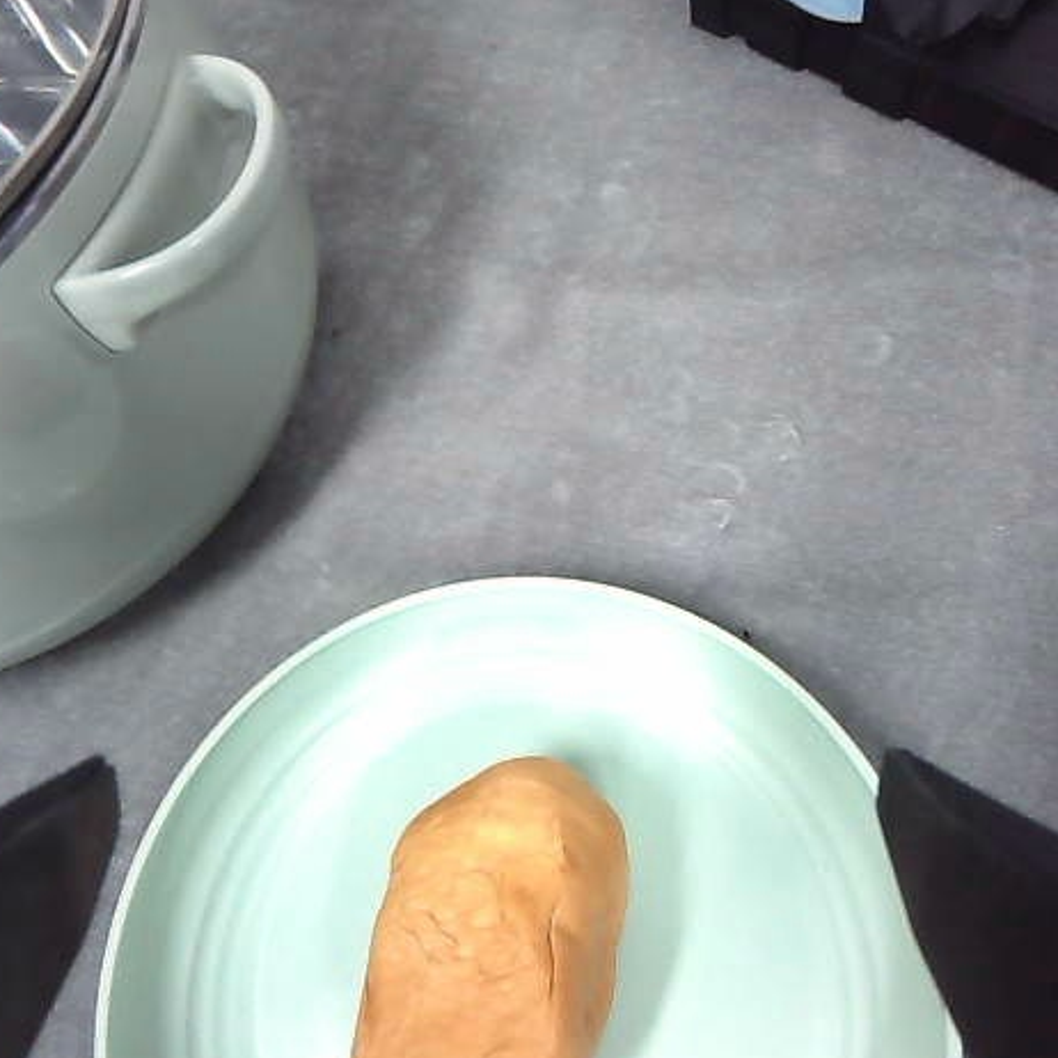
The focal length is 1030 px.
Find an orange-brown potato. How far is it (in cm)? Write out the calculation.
Location: (491, 958)
Endpoints: (378, 914), (616, 948)
Size in pixels = sqrt((616 - 378)^2 + (948 - 914)^2) = 240 px
Physical size ≈ 5.4 cm
Distance = focal length * physical size / size in pixels = 1030 * 5.4 / 240 = 23.2 cm
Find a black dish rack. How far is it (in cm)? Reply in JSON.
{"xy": [1029, 88], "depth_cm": 33.9}
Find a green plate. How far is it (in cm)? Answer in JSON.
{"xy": [754, 752], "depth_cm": 26.8}
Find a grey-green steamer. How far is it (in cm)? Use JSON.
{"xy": [24, 431], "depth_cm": 24.3}
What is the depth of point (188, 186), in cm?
25.5
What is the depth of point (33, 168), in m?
0.22
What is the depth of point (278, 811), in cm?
28.5
